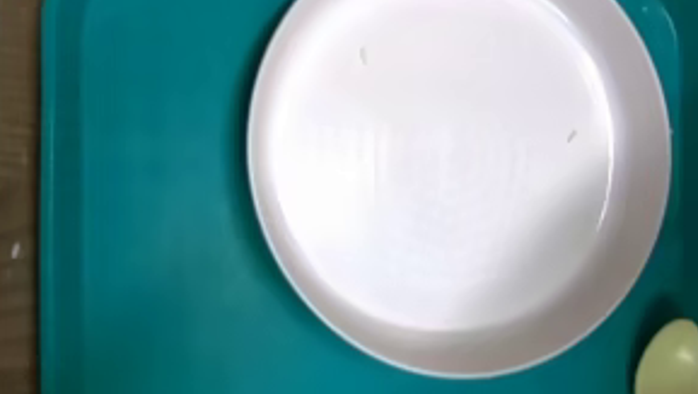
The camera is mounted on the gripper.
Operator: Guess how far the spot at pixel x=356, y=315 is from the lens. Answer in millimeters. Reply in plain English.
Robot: The distance between the lens and the spot at pixel x=356, y=315 is 328 millimeters.
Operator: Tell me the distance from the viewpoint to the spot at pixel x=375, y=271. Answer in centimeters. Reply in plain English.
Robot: The camera is separated from the spot at pixel x=375, y=271 by 33.6 centimeters.
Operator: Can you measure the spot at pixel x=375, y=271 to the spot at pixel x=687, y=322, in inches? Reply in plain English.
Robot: The distance of the spot at pixel x=375, y=271 from the spot at pixel x=687, y=322 is about 5.8 inches.
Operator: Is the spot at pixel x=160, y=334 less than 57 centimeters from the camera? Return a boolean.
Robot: true
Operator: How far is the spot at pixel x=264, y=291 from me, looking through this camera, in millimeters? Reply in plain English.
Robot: The distance from the camera to the spot at pixel x=264, y=291 is 326 millimeters.
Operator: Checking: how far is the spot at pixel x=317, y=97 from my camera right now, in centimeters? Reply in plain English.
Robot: From where the picture was taken, the spot at pixel x=317, y=97 is about 33.1 centimeters away.
